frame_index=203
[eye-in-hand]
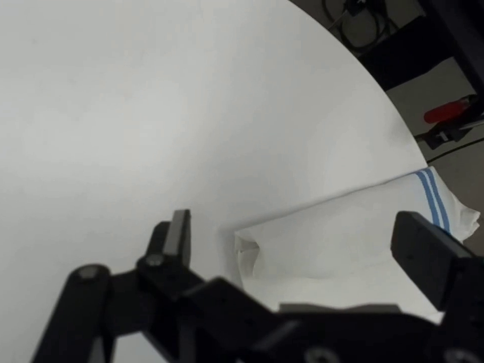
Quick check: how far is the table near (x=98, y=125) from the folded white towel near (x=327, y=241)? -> 289mm
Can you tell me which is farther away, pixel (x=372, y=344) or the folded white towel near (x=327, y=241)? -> the folded white towel near (x=327, y=241)
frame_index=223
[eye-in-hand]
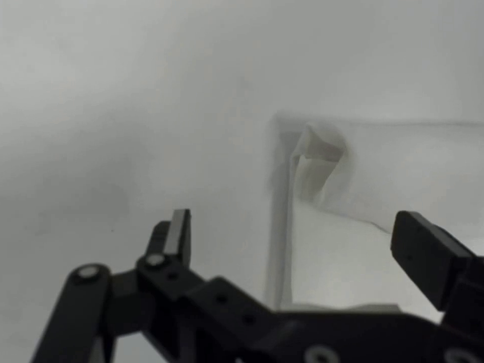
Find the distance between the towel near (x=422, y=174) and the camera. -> 297mm
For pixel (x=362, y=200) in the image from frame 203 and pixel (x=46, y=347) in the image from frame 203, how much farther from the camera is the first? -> 377mm
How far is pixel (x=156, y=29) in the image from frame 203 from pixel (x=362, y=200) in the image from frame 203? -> 313mm
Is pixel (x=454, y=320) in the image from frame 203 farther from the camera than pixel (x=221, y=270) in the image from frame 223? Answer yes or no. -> no
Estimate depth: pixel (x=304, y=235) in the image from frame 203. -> 428mm
